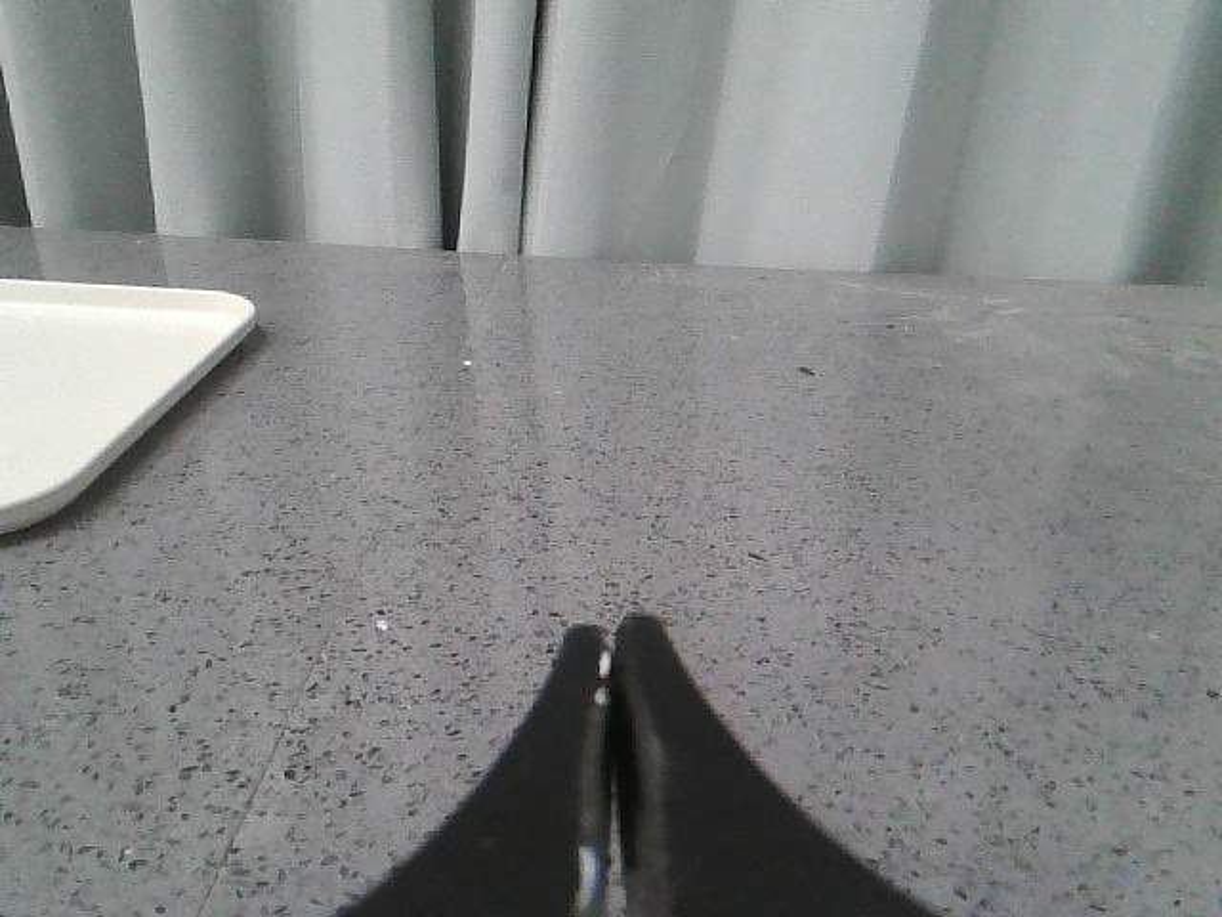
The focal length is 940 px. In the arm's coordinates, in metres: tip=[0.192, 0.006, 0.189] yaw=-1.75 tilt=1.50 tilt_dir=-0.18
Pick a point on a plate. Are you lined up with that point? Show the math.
Plate: at (96, 383)
Where the gripper would land if it went straight down: below the image
Gap right in the image ≈ -0.215 m
Gap up in the image ≈ 0.272 m
Image right, in the arm's axes = (cos(yaw), sin(yaw)) = (cos(-1.75), sin(-1.75)) = (-0.178, -0.984)
Image up, in the arm's axes = (-sin(yaw), cos(yaw)) = (0.984, -0.178)
Move = gap right * image right + gap up * image up = -0.215 * (-0.178, -0.984) + 0.272 * (0.984, -0.178) = (0.306, 0.163) m
New position = tip + move = (0.192, 0.006) + (0.306, 0.163) = (0.498, 0.169) m
Distance to move = sqrt(0.306^2 + 0.163^2) = 0.347 m
Lined up (within 0.02 m)? 0.347 >= 0.02, so no
